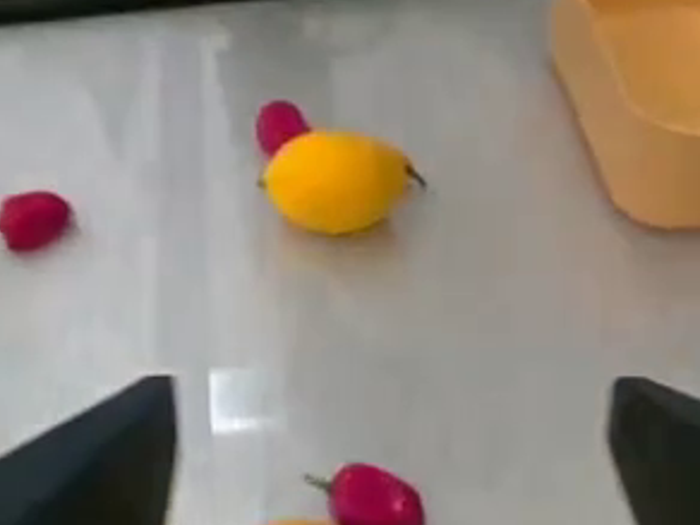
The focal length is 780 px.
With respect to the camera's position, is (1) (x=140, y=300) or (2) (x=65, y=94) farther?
(2) (x=65, y=94)

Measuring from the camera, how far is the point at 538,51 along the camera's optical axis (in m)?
0.50

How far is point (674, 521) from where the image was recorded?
0.311 feet

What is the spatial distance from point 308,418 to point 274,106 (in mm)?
190

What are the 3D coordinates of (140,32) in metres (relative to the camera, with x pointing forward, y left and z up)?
(0.535, 0.145, 0.158)

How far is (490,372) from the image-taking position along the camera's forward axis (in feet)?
1.17

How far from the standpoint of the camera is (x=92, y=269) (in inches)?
15.84

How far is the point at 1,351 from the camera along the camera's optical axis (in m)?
0.37

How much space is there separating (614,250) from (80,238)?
0.28 m

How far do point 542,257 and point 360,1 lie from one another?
0.824 feet

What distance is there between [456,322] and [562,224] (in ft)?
0.28

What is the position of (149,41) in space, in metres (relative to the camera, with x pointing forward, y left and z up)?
(0.527, 0.136, 0.149)

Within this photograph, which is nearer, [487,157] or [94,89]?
[487,157]

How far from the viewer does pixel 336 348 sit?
0.37 m

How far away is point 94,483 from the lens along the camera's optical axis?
0.08 metres

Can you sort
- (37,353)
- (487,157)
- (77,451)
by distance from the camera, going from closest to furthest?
(77,451) → (37,353) → (487,157)

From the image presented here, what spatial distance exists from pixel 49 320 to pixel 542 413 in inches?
9.51

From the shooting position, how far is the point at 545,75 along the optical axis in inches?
19.22

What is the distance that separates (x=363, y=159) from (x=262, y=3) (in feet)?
0.71

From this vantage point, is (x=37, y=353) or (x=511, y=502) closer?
(x=511, y=502)

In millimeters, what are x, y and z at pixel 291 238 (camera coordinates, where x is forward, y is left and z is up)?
(411, 31, 12)

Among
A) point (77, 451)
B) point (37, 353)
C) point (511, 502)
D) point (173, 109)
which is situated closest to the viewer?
point (77, 451)

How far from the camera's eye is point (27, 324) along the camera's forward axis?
1.251ft
